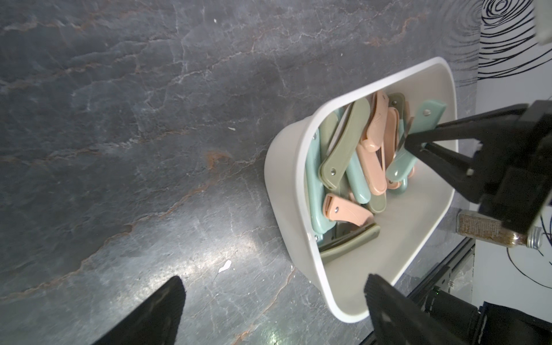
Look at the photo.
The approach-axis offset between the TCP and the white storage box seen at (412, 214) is 5 inches.
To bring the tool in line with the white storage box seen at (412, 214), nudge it right.
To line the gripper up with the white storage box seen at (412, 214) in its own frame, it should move 7 inches right and 2 inches down.
